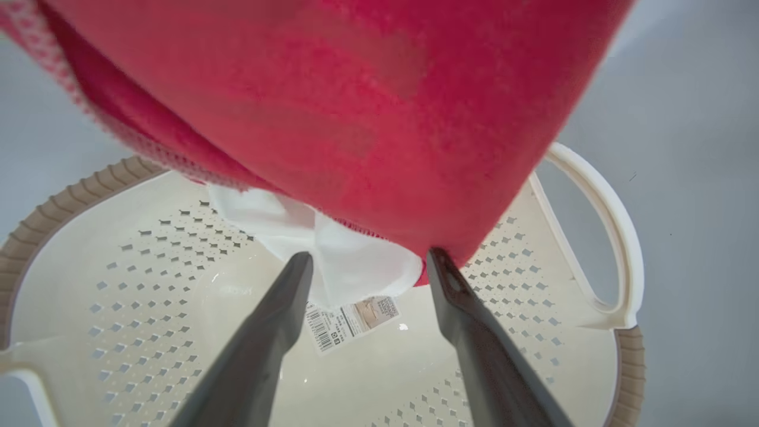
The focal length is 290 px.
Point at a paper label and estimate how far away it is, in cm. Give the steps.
Location: (350, 322)
Opposite edges: (312, 331), (393, 300)
Span in pixels = sqrt((393 - 312)^2 + (331 - 300)^2) = 87 px
Real span: about 7.0 cm
Distance = focal length * real span / span in pixels = 290 * 7.0 / 87 = 23.3 cm
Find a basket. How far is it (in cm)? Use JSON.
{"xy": [119, 284], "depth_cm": 16.1}
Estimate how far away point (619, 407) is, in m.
0.132
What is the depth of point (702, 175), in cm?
32.4
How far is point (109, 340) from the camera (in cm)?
16.1
